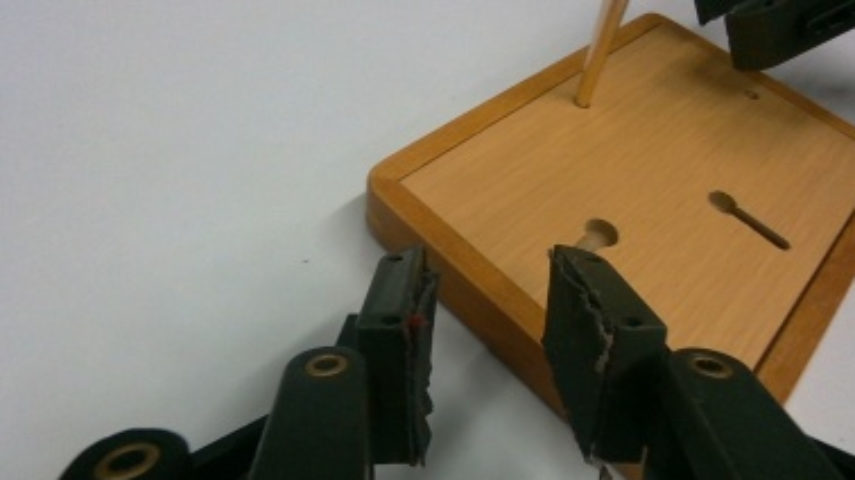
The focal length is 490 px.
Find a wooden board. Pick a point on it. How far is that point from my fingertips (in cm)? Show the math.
Where the fingertips would meet: pixel (487, 300), depth ≈ 11.2 cm
Wooden board: pixel (686, 213), depth ≈ 14.8 cm
Ahead = object depth − fingertip depth = 14.8 − 11.2 = 3.6 cm
Right of the fingertips ≈ 6.4 cm
Down from the fingertips ≈ -2.4 cm
Total distance = √(ahead² + right² + down²) = √(3.6² + 6.4² + (-2.4)²) = 7.7 cm
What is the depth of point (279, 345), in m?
0.129
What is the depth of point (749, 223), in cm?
15.0
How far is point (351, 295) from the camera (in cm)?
14.0
